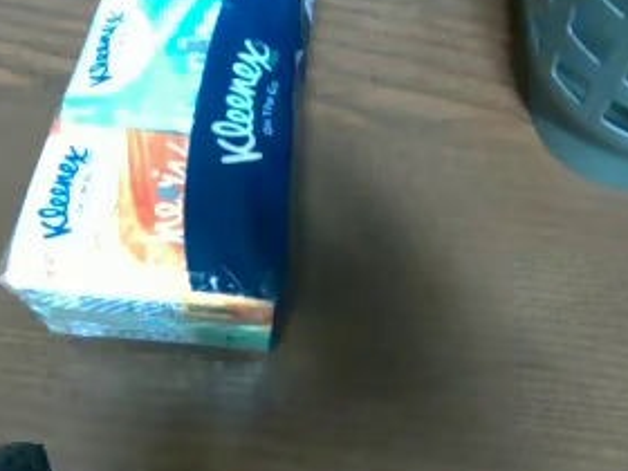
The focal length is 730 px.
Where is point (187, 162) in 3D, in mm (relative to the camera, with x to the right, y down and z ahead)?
(-36, -21, 216)

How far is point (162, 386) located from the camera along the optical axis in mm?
244

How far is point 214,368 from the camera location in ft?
0.81

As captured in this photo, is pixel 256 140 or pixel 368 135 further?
pixel 368 135

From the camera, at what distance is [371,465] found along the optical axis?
0.24m

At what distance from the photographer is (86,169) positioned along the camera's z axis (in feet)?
0.71

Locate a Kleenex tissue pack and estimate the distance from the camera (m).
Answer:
[194, 140], 0.219 m

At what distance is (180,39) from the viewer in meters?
0.23

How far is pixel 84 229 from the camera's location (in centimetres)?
20.8

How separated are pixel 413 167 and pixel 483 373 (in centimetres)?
8.8

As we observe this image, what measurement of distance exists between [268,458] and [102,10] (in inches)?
6.13

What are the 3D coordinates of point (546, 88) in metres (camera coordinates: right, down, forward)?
(0.091, -0.057, 0.277)

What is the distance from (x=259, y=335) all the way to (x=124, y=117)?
0.255 ft

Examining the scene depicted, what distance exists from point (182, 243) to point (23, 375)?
80mm

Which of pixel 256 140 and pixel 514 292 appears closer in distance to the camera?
pixel 256 140

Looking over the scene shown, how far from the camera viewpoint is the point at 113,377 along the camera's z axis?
244mm

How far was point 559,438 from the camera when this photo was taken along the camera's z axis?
0.796ft

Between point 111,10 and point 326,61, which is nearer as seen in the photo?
point 111,10
